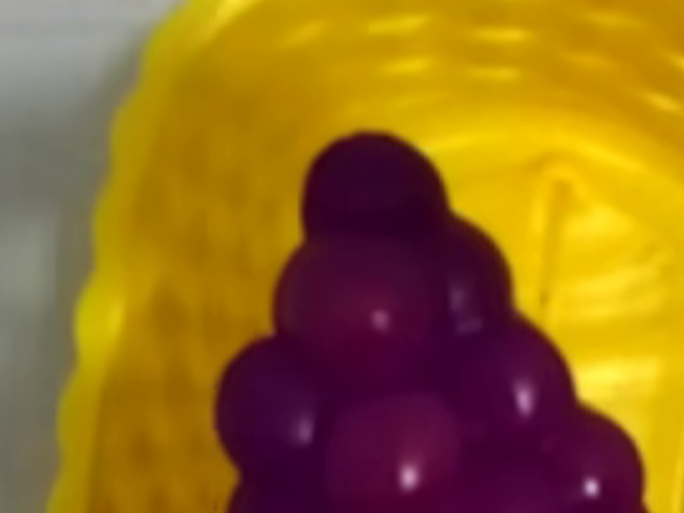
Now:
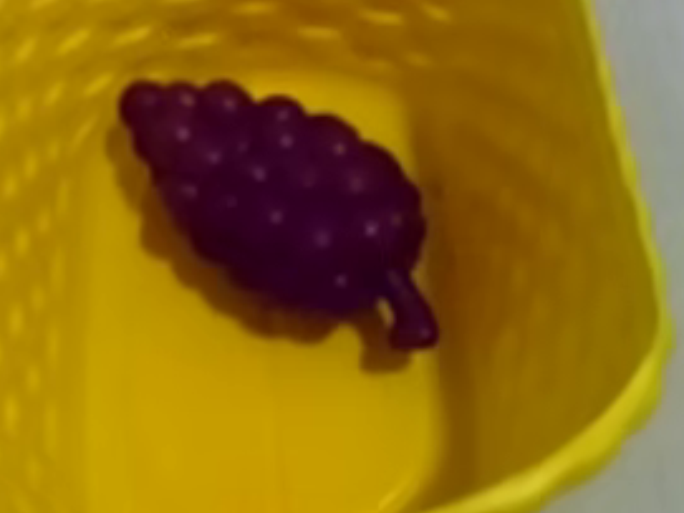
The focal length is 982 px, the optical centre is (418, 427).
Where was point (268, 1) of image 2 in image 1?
[611, 59]
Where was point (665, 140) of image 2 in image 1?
out of view
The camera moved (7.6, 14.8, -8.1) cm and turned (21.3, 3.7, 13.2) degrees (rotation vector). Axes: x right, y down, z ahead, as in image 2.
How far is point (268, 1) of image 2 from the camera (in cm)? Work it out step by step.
In image 1: (611, 59)
Lens distortion: too large to triangulate
Depth by eye ≈ 33.5 cm
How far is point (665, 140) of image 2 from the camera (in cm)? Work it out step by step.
In image 1: out of view, so can't triangulate
Depth by eye ≈ 37.3 cm
